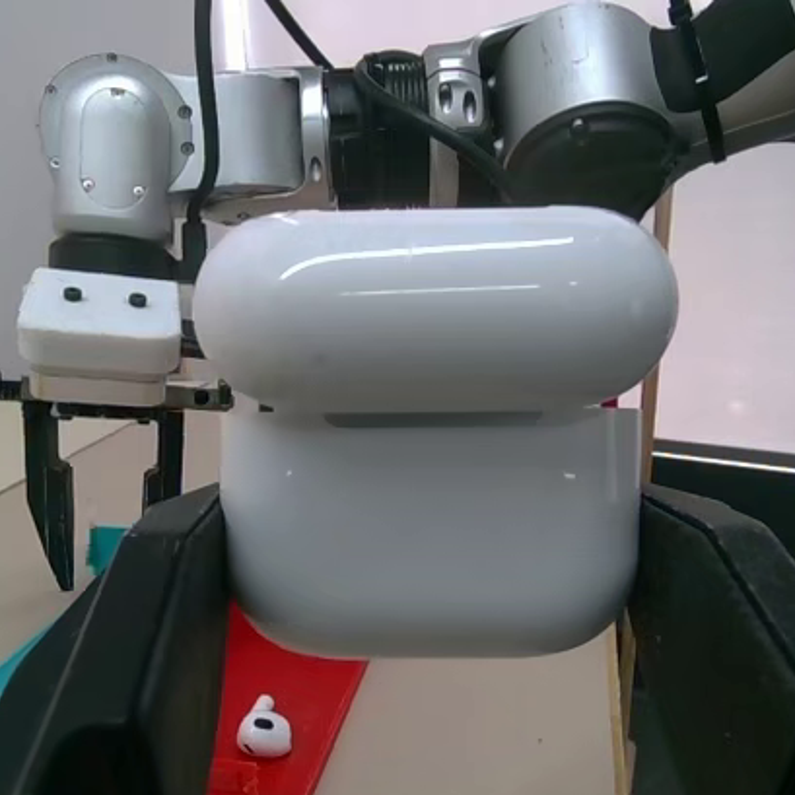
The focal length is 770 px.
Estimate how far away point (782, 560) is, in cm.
7.1
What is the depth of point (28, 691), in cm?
6.4
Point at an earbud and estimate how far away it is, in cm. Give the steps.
Position in the image: (265, 737)
Endpoints: (240, 725), (288, 725)
Apparent size = 288 - 240 = 48 px
Real size ≈ 1.5 cm
Depth = focal length × real size / apparent size = 770 × 1.5 / 48 = 24.1 cm
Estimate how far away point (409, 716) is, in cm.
26.2
